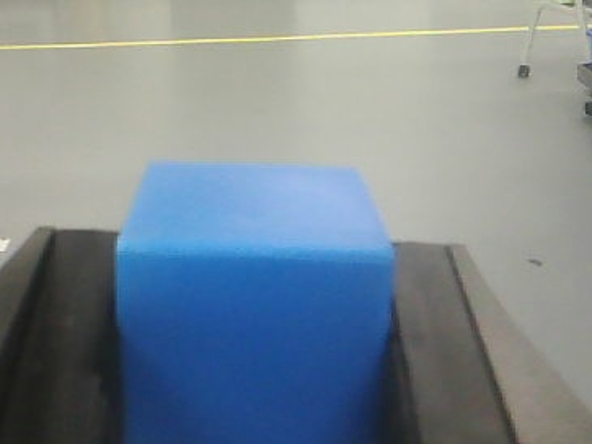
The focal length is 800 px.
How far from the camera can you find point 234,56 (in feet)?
11.89

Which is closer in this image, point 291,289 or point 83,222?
point 291,289

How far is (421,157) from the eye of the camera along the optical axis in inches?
103.95

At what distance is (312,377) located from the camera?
0.10m

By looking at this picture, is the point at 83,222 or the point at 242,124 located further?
the point at 242,124

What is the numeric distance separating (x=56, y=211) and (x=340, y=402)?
2.34m

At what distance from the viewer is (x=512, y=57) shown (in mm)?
3519

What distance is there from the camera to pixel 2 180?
8.235ft

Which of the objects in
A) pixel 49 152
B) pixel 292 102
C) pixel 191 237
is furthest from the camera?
pixel 292 102

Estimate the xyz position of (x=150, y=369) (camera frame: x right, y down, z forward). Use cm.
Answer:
(-1.7, 1.7, 9.7)

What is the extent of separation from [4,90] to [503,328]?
11.237ft

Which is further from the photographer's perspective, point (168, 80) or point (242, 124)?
point (168, 80)

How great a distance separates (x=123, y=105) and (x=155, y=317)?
10.182 ft

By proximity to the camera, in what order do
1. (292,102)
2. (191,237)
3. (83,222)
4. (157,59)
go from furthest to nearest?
(157,59)
(292,102)
(83,222)
(191,237)

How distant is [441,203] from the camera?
7.748 ft

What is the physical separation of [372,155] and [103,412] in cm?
259.5

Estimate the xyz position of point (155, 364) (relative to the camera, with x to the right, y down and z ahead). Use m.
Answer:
(-0.017, 0.017, 0.097)

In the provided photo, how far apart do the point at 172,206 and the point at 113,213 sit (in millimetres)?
2270

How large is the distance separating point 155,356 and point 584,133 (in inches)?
113.20

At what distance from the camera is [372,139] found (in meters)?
2.77

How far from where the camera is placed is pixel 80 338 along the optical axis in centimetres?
9.2

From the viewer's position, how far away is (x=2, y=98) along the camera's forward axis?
3.17m

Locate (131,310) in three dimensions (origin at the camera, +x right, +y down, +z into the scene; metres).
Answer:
(-0.019, 0.010, 0.094)
